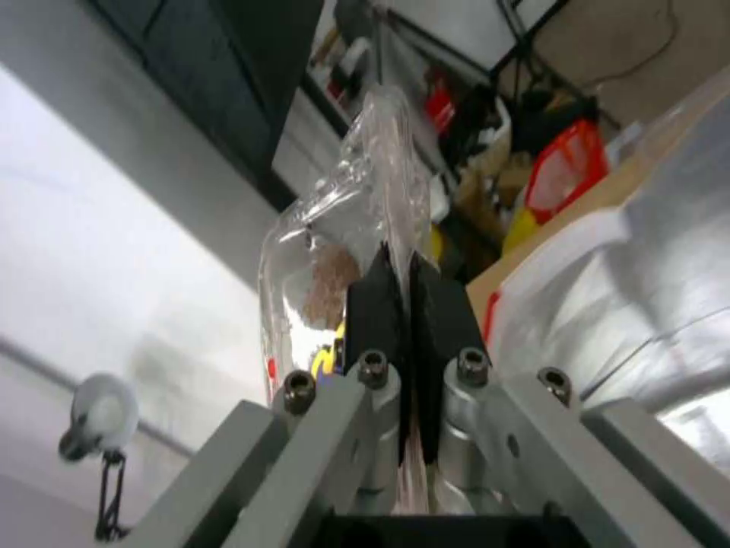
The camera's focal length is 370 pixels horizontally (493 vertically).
Measured from the camera, the closer of the tomato box near <334, 251> and the surface at <82, 236> is the tomato box near <334, 251>.
Measured from the camera, the closer of the surface at <44, 459> and the surface at <381, 129> is the surface at <381, 129>.
Measured from the camera, the closer of the surface at <280, 356> and the surface at <493, 153> is the surface at <280, 356>.
Measured from the camera, the closer of the surface at <147, 391> and the surface at <655, 205> is the surface at <655, 205>.
Taking depth into account, the tomato box near <334, 251> and the surface at <82, 236> are 77.2 centimetres apart.
